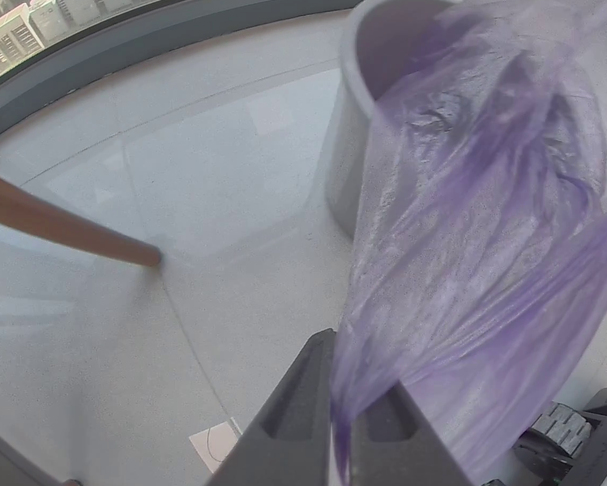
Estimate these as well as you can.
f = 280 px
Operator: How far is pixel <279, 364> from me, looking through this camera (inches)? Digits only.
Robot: 13
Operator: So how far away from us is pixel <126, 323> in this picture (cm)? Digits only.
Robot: 32
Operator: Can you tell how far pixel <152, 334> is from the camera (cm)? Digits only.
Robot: 32
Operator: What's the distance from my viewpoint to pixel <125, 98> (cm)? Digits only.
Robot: 37
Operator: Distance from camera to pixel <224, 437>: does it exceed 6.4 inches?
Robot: Yes.
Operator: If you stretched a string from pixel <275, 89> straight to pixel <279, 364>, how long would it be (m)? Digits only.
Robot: 0.39
